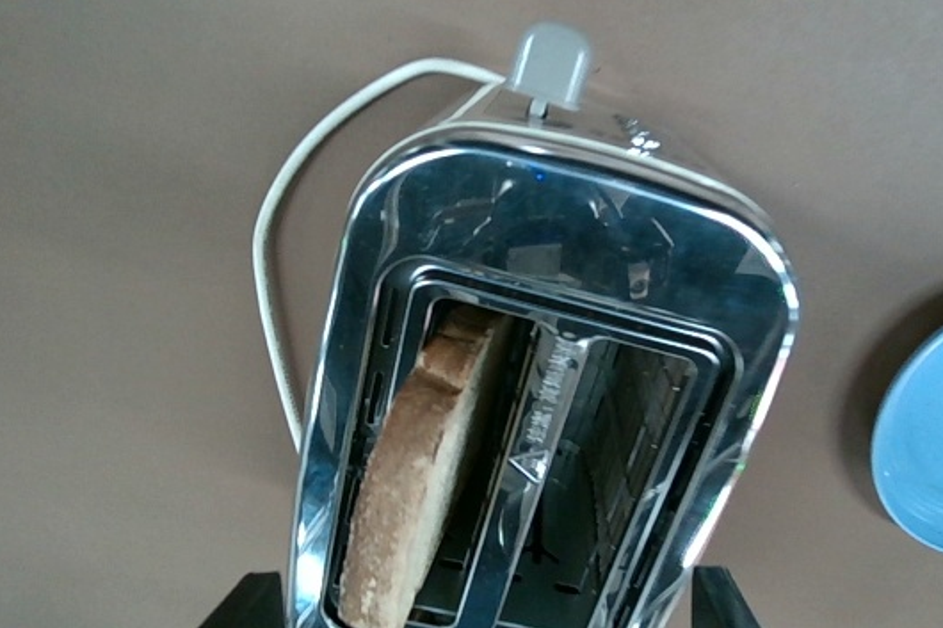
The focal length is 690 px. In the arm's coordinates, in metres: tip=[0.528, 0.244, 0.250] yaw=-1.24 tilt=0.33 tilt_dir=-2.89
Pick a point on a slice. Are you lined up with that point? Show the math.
Slice: pixel (410, 486)
Where the gripper would land: (511, 413)
Offset right in the picture ≈ -0.027 m
Offset up in the picture ≈ 0.002 m
Picture right, in the arm's axes = (cos(yaw), sin(yaw)) = (cos(-1.24), sin(-1.24)) = (0.325, -0.946)
Picture up, in the arm's axes = (-sin(yaw), cos(yaw)) = (0.946, 0.325)
Move = offset right · picture right + offset up · picture up = -0.027 · (0.325, -0.946) + 0.002 · (0.946, 0.325) = (-0.007, 0.026) m
New position = tip + move = (0.528, 0.244) + (-0.007, 0.026) = (0.521, 0.270) m
Distance to move = √((-0.007)² + 0.026²) = 0.027 m
Lined up (within 0.02 m)? 0.027 ≥ 0.02, so no
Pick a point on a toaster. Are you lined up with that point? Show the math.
Toaster: pixel (540, 209)
Where the gripper would land: (511, 413)
Offset right in the picture ≈ 0.011 m
Offset up in the picture ≈ 0.071 m
Picture right, in the arm's axes = (cos(yaw), sin(yaw)) = (cos(-1.24), sin(-1.24)) = (0.325, -0.946)
Picture up, in the arm's axes = (-sin(yaw), cos(yaw)) = (0.946, 0.325)
Move = offset right · picture right + offset up · picture up = 0.011 · (0.325, -0.946) + 0.071 · (0.946, 0.325) = (0.071, 0.013) m
New position = tip + move = (0.528, 0.244) + (0.071, 0.013) = (0.599, 0.257) m
Distance to move = √(0.071² + 0.013²) = 0.072 m
Lined up (within 0.02 m)? 0.072 ≥ 0.02, so no
